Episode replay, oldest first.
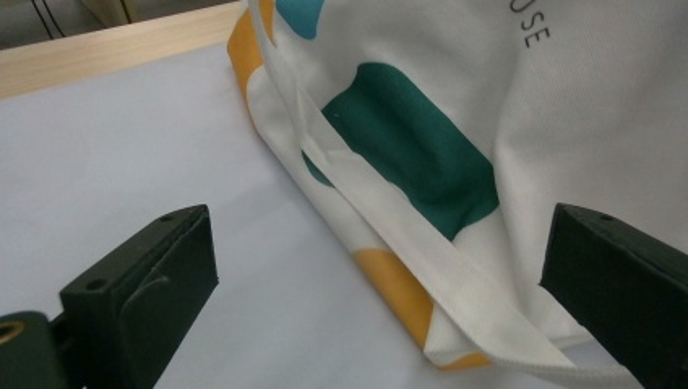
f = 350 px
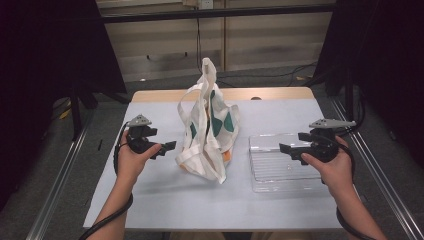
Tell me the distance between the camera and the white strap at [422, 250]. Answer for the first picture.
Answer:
17.1 centimeters
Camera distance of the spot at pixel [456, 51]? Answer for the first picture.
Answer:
15.9 centimeters
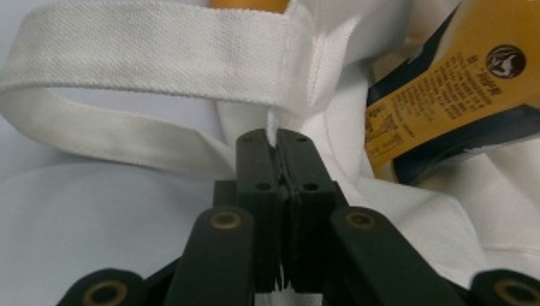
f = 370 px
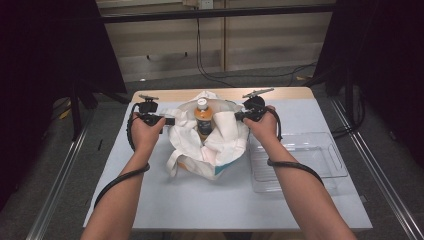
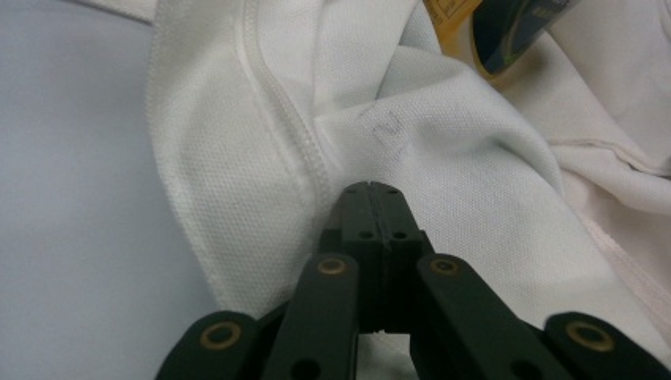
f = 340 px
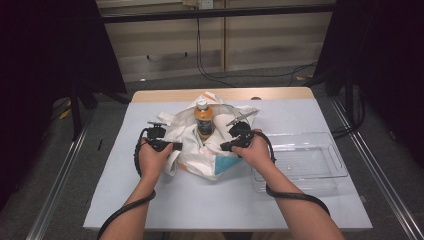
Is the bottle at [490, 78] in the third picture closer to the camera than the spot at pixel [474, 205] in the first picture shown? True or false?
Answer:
true
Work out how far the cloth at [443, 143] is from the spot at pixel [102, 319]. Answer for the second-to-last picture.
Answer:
10.6 centimeters
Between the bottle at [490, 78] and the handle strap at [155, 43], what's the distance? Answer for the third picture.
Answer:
10.7 centimeters
